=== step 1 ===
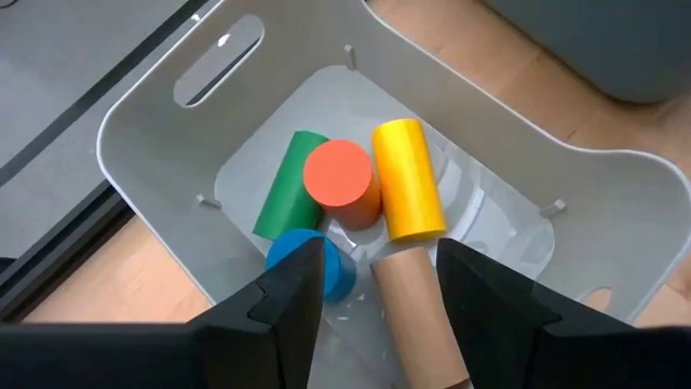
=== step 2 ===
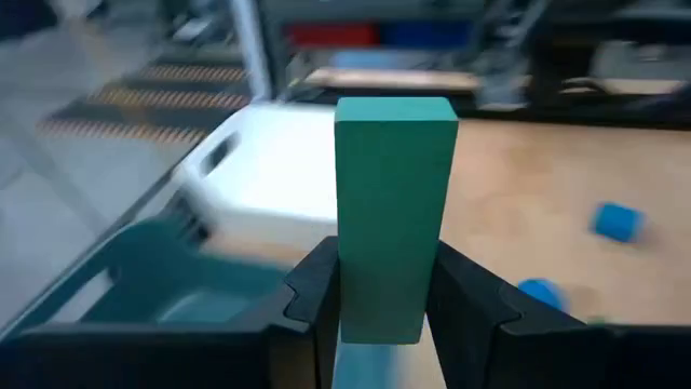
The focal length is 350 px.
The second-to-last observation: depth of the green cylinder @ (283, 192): 18.5 centimetres.
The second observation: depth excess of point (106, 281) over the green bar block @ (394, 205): 15.2 centimetres.
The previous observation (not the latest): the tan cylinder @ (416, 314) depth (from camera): 15.6 centimetres.
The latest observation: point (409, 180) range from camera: 7.6 centimetres.
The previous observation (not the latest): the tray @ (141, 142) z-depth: 16.7 centimetres.
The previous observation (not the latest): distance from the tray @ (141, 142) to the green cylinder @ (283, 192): 7.2 centimetres.
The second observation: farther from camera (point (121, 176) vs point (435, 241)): Point (121, 176).
